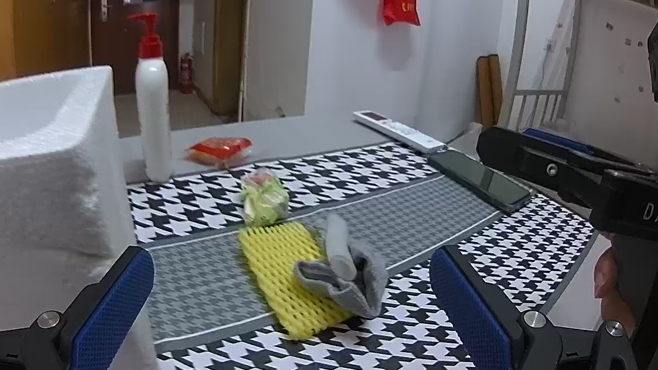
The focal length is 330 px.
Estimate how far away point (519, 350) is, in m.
0.055
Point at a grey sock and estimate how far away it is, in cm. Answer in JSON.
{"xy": [345, 274], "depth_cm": 21.2}
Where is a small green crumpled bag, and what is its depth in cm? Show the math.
Position in the image: (264, 199)
Endpoints: (241, 200), (289, 195)
Apparent span = sqrt((289 - 241)^2 + (200 - 195)^2) = 48 px
Real span ≈ 4.9 cm
Distance = focal length * real span / apparent span = 330 * 4.9 / 48 = 33.7 cm
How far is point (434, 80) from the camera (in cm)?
184.5
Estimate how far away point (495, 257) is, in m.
0.283
